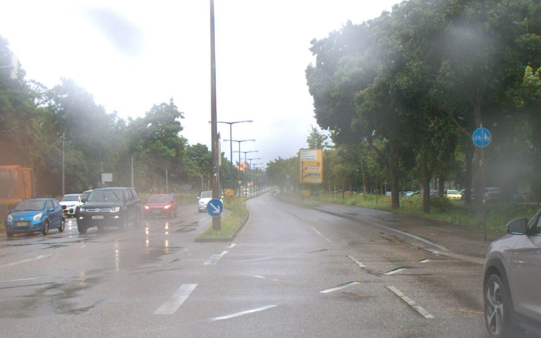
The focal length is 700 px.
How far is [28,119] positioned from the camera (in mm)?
72838

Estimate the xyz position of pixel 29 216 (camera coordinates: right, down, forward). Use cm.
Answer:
(-970, 183, 2826)

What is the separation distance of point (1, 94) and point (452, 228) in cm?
5376

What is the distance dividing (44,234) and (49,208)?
124 cm

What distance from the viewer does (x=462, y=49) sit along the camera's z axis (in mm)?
28526

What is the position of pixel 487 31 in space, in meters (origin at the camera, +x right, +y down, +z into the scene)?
(8.44, -5.08, 27.04)

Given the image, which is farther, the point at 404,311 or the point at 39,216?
the point at 39,216

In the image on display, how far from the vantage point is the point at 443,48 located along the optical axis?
29076mm

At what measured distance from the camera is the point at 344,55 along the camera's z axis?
48.0m

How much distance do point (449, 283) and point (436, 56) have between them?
2122 cm

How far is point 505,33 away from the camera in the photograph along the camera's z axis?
2774cm

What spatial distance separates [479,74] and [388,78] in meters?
3.87

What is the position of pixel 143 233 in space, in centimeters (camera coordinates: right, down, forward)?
(-423, 204, 2331)

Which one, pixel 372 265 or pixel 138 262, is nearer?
pixel 372 265

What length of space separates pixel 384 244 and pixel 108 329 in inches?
596

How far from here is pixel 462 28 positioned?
28205 mm

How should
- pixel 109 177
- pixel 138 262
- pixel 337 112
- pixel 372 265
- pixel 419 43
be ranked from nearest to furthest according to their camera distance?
pixel 372 265, pixel 138 262, pixel 419 43, pixel 337 112, pixel 109 177

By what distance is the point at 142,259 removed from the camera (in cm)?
2316

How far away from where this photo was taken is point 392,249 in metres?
19.8

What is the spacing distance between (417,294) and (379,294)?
0.57m

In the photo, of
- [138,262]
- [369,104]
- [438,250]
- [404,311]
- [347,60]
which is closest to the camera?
[404,311]

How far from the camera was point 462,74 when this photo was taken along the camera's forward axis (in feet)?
93.3

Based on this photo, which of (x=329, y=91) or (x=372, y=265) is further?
(x=329, y=91)
